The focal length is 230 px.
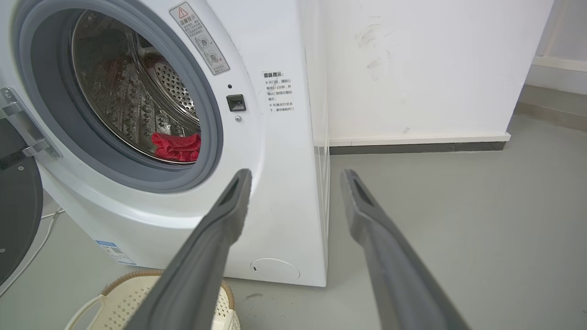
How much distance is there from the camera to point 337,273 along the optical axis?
0.58m

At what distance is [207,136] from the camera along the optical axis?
1.100 feet

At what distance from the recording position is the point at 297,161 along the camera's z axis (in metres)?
0.32

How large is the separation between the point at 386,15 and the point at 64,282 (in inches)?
51.19

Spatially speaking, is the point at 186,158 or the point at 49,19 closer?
the point at 49,19

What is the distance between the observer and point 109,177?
43.7 centimetres

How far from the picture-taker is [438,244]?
23.49 inches

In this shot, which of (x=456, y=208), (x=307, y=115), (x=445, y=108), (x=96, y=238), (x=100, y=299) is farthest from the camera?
(x=445, y=108)

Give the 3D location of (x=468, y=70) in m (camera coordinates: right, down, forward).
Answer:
(0.584, -0.303, 0.721)

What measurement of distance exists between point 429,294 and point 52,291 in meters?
1.03

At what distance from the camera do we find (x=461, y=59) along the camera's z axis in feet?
2.32

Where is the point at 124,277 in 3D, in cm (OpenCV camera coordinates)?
(-36.3, 25.1, 47.2)

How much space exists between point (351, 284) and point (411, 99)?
25.98 inches

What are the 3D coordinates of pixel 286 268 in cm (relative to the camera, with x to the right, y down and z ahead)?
(-1.3, 23.9, 50.2)

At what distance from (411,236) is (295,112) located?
557 millimetres

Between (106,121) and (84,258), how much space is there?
55.9cm

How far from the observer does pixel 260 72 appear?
0.825ft

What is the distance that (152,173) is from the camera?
1.512 ft

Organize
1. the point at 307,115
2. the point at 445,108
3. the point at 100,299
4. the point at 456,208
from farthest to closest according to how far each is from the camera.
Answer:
the point at 445,108, the point at 456,208, the point at 100,299, the point at 307,115

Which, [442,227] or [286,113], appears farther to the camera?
[442,227]

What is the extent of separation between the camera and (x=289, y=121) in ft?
0.93

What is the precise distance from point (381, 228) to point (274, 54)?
0.719 ft

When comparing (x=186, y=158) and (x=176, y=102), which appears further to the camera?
(x=176, y=102)
